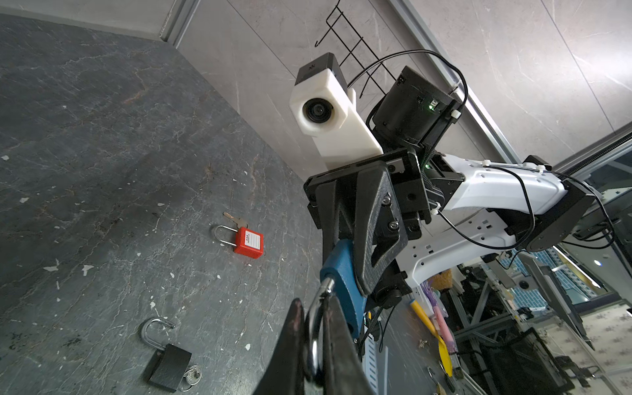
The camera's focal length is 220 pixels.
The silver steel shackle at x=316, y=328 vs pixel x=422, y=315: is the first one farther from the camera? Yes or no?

No

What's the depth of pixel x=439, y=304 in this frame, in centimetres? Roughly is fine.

78cm

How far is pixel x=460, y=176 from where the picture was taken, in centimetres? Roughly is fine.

28cm

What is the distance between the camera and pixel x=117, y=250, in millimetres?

257mm

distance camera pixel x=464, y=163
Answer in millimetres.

309mm

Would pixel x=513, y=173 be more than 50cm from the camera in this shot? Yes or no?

No

